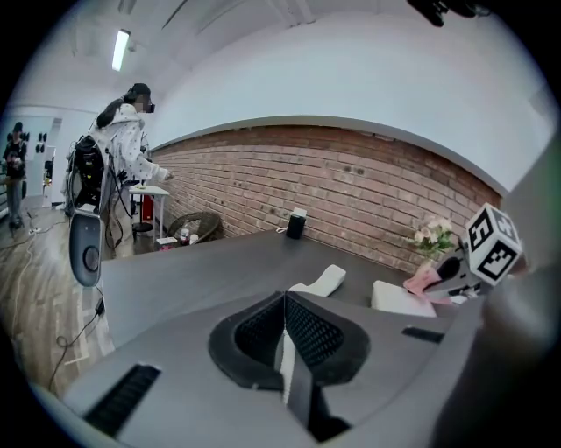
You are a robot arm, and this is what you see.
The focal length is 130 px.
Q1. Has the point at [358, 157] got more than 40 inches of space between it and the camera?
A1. No

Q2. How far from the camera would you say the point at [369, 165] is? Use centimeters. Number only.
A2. 60.2

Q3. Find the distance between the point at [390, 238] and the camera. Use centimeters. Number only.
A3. 58.2

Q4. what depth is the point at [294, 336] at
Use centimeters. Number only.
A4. 8.5

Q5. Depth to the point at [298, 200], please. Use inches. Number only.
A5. 31.1

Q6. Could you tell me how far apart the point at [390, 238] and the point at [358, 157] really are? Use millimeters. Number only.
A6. 468

